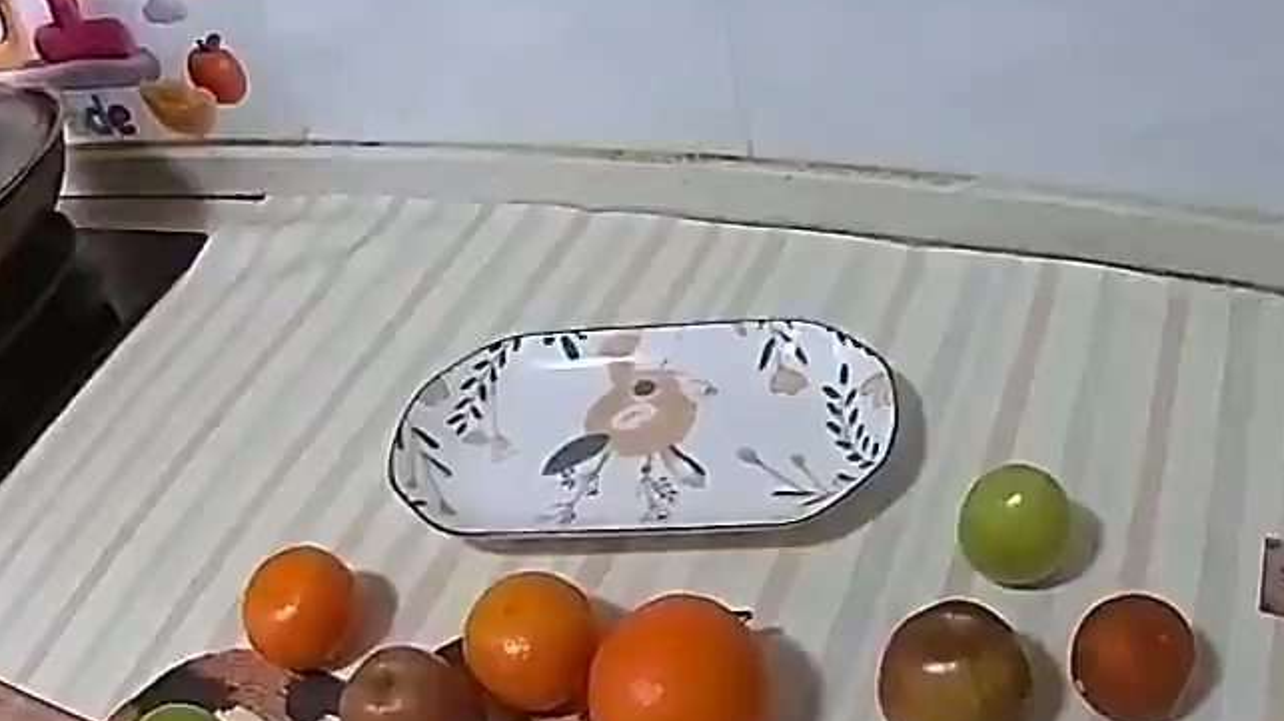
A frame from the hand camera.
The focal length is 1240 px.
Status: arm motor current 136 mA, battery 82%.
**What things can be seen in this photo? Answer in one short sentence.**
There is a patterned dish, several round fruits in orange, green and brown, a striped cloth, and part of a pan.

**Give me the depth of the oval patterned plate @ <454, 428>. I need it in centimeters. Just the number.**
68.5

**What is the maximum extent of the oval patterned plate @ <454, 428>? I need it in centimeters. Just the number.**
28.1

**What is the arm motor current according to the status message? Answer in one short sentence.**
The arm motor current is 136 mA.

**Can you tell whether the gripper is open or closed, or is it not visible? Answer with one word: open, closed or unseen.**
unseen

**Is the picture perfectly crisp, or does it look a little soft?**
It looks a little soft, with fine details smeared.

